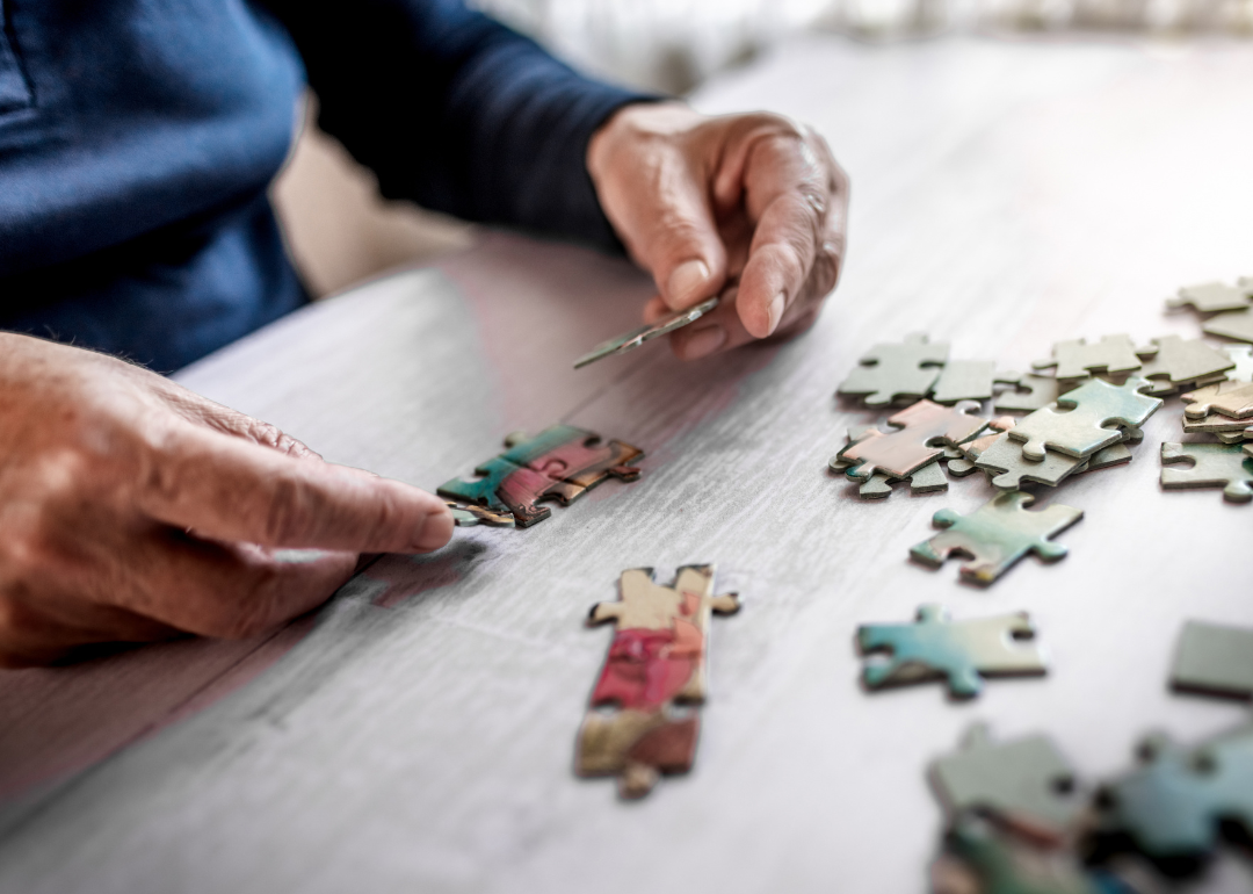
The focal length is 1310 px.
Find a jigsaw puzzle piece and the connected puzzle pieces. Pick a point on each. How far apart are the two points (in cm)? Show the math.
Jigsaw puzzle piece: at (948, 649), depth: about 27.2 cm
Connected puzzle pieces: at (651, 678), depth: about 27.7 cm
Difference in the image plane: about 6.2 cm
Depth difference = 27.7 - 27.2 = 0.5 cm
Total distance = sqrt(difference in the image plane^2 + depth difference^2) = sqrt(6.2^2 + 0.5^2) = 6.2 cm
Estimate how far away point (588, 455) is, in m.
0.363
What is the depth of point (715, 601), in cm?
29.5
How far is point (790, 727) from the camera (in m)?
0.263
